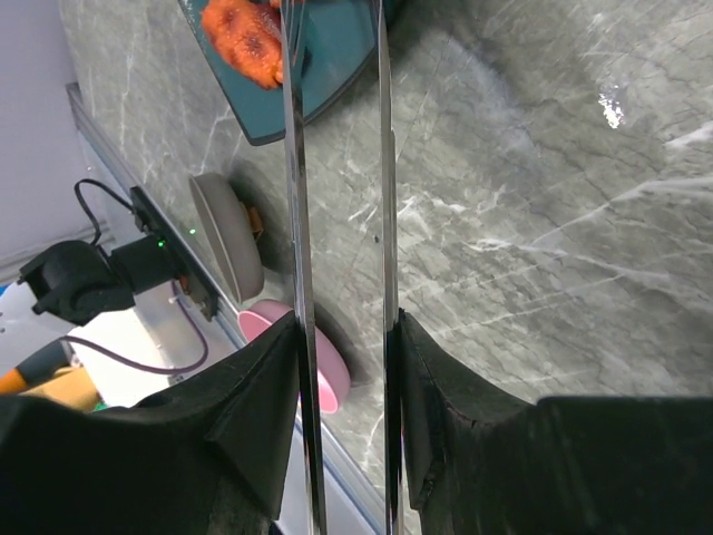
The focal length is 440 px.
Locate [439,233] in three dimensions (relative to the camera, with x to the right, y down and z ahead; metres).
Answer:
(0.037, -0.016, 0.218)

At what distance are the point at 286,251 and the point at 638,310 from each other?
0.246m

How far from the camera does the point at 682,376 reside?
0.159 metres

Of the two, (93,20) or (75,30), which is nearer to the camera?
(93,20)

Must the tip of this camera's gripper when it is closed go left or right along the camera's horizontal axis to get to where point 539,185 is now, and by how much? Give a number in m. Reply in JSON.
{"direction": "right", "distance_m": 0.073}

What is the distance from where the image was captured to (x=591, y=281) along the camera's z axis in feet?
0.557

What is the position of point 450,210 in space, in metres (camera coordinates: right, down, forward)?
(0.040, -0.026, 0.207)

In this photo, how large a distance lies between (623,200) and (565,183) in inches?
0.81

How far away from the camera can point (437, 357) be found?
0.101m

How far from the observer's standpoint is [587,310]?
0.578ft

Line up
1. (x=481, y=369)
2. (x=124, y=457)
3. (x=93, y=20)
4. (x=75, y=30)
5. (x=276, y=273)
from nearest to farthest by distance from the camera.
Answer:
(x=124, y=457)
(x=481, y=369)
(x=276, y=273)
(x=93, y=20)
(x=75, y=30)

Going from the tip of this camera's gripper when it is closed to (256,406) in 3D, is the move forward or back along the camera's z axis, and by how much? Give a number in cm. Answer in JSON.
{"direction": "back", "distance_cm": 6.2}

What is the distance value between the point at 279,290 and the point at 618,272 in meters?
0.280

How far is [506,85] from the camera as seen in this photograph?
16.2 centimetres

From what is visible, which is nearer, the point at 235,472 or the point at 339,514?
the point at 235,472

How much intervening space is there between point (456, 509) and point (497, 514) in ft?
0.063

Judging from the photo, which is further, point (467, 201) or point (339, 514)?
point (339, 514)

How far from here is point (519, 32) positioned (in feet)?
0.493

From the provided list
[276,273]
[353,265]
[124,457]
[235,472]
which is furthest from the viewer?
[276,273]

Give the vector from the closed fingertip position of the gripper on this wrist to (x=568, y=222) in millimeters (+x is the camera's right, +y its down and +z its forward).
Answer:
(83, -35, 17)

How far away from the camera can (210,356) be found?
67.1 cm

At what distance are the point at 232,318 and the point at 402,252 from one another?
333 millimetres

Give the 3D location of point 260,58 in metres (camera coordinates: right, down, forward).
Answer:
(-0.052, -0.103, 0.218)

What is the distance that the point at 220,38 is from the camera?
23.0 cm

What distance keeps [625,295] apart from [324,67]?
16.0 centimetres

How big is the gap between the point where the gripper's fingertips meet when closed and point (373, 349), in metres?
0.168

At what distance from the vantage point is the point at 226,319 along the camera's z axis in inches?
21.12
